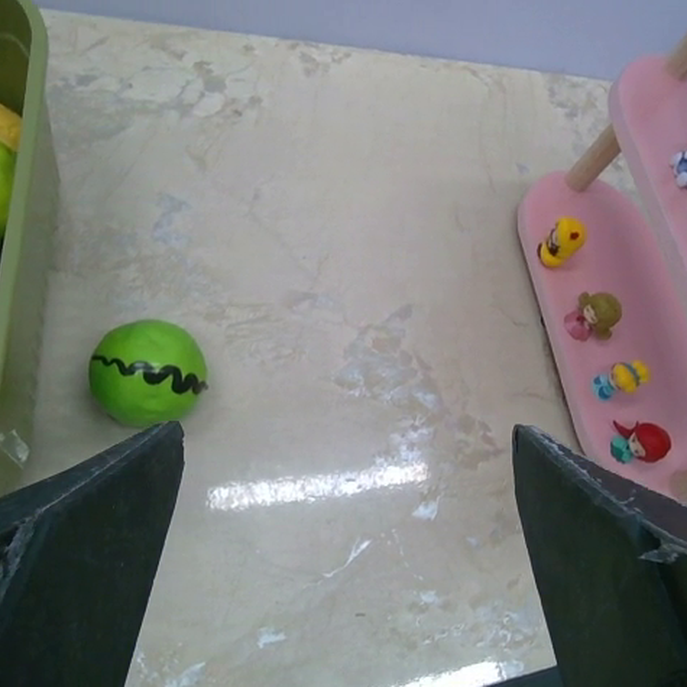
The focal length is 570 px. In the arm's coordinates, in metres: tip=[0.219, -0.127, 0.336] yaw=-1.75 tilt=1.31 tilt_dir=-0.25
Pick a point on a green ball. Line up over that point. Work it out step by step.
Green ball: pixel (146, 372)
Going straight down, the gripper lands at: (247, 557)
Gap right in the image ≈ -0.084 m
Gap up in the image ≈ 0.111 m
Image right, in the arm's axes = (cos(yaw), sin(yaw)) = (cos(-1.75), sin(-1.75)) = (-0.178, -0.984)
Image up, in the arm's axes = (-sin(yaw), cos(yaw)) = (0.984, -0.178)
Move = gap right × image right + gap up × image up = -0.084 × (-0.178, -0.984) + 0.111 × (0.984, -0.178) = (0.124, 0.063) m
Goal = tip + move = (0.219, -0.127) + (0.124, 0.063) = (0.343, -0.064) m
Length of the move = √(0.124² + 0.063²) = 0.139 m
Already lined up (within 0.02 m)? 0.139 ≥ 0.02, so no
